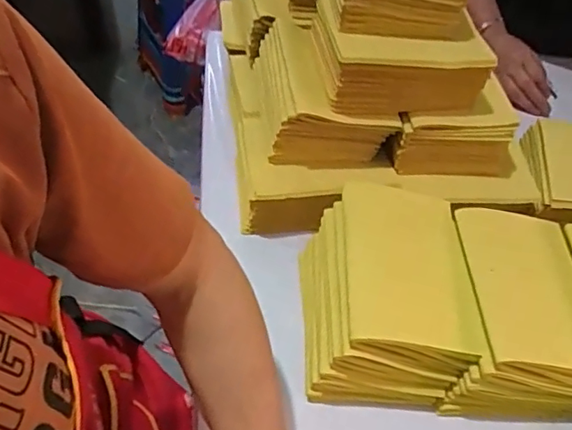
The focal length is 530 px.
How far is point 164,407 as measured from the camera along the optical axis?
659mm

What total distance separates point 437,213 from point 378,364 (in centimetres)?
16.2

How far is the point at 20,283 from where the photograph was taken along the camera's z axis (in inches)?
9.41

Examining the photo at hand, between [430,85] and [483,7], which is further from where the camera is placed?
[483,7]

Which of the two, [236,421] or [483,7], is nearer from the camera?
[236,421]

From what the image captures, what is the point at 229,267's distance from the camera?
37.3cm

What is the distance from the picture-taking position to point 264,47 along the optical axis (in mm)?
627

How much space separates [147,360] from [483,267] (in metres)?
0.426

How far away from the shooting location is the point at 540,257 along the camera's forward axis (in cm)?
49.2

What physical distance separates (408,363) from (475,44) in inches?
12.50

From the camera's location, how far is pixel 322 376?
45.0 cm

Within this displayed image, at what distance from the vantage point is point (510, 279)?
471mm

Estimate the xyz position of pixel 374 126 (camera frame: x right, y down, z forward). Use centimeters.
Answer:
(9.1, -9.1, 54.0)

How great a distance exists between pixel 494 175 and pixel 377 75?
20.1 centimetres

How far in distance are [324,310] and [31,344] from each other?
28.6cm

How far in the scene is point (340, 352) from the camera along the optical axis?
1.374ft

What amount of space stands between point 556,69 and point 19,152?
0.898 meters

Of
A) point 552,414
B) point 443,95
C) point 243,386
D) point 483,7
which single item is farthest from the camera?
point 483,7

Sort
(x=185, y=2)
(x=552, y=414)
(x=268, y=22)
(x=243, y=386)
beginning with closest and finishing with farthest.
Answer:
(x=243, y=386) < (x=552, y=414) < (x=268, y=22) < (x=185, y=2)

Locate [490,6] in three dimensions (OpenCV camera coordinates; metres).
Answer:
(0.313, -0.319, 0.795)

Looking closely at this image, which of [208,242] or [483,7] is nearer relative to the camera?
[208,242]

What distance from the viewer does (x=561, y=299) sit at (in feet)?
1.562

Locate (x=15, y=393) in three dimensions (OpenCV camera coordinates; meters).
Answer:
(-0.110, 0.073, 0.220)
